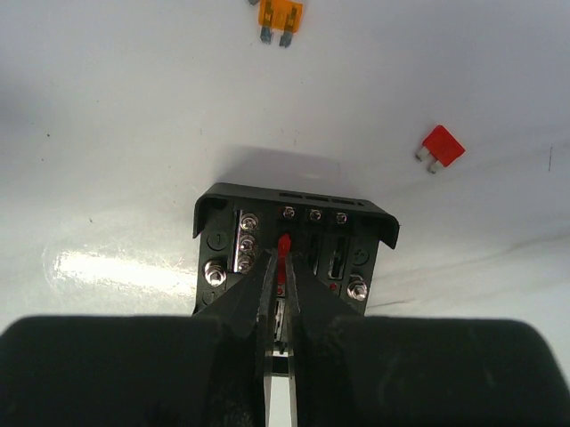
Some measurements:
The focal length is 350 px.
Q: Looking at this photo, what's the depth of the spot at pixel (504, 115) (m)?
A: 0.175 m
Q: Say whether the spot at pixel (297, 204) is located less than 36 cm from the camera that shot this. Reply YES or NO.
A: YES
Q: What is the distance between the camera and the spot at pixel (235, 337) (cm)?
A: 4.1 cm
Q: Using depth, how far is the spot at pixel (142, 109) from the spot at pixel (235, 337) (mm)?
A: 153 mm
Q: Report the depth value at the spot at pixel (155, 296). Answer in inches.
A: 7.4 in
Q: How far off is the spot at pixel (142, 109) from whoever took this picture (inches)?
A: 6.5 in
